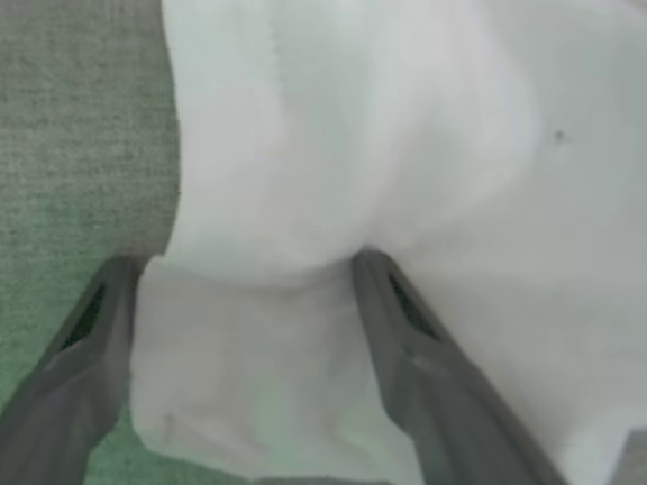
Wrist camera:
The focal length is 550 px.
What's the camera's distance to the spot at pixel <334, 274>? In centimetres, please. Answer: That's 10.3 centimetres.
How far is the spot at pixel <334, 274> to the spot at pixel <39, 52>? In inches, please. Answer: Around 2.6 inches.
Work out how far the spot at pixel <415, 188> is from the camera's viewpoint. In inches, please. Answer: 4.1 inches, roughly.
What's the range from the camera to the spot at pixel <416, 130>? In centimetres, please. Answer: Somewhere near 10.0 centimetres.
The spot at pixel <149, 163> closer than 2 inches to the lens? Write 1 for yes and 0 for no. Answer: 0
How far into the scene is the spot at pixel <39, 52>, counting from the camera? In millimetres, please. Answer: It's about 86 millimetres away.
